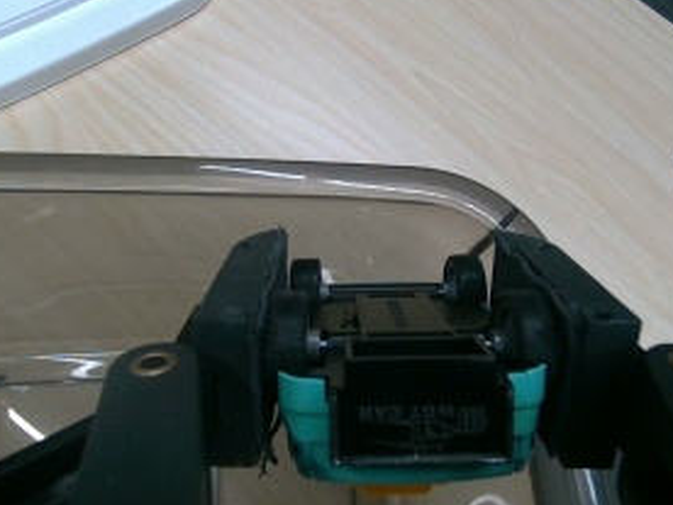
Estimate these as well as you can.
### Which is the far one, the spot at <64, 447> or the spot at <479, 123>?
That would be the spot at <479, 123>.

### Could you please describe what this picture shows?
A black two-fingered gripper is holding a teal and black toy car, with its wheels and underside showing, over a clear plastic container on a light wooden surface.

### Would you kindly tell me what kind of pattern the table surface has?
A light wood grain

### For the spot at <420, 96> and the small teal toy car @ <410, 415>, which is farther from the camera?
My answer is the spot at <420, 96>.

